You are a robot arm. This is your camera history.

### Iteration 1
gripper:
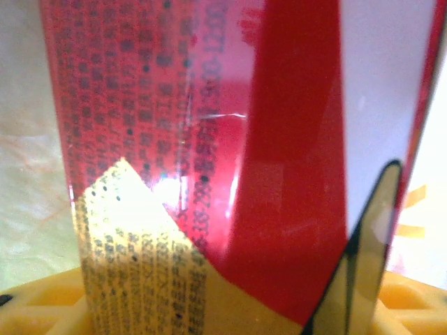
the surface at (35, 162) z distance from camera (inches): 3.0

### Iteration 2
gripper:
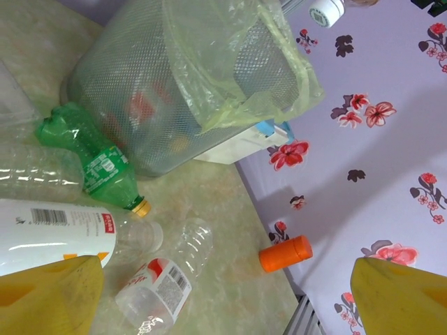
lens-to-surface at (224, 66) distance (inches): 9.9
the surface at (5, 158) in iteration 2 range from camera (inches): 9.2

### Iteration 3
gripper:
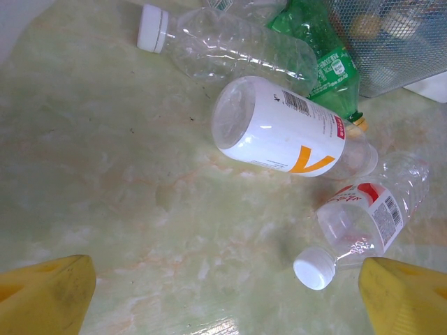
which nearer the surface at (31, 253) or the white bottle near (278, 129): surface at (31, 253)

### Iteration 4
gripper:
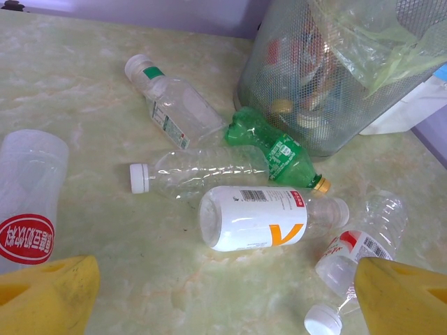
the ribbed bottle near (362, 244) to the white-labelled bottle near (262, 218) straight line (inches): 5.0
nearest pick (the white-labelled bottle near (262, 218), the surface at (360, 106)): white-labelled bottle near (262, 218)
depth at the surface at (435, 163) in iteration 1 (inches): 4.0
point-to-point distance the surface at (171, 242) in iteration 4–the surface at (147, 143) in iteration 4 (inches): 5.3
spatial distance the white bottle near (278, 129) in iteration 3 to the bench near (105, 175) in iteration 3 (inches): 5.0
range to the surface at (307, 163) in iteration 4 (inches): 14.2
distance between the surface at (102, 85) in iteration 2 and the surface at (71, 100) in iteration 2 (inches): 2.5
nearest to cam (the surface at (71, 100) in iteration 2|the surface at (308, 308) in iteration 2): surface at (71, 100) in iteration 2
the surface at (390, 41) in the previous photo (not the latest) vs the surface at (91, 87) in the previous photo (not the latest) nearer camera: surface at (91, 87) in the previous photo (not the latest)
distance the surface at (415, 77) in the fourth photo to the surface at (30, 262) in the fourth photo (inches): 15.5
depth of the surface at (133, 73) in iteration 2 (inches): 12.3
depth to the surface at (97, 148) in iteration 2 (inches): 12.4
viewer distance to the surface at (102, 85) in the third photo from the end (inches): 13.0
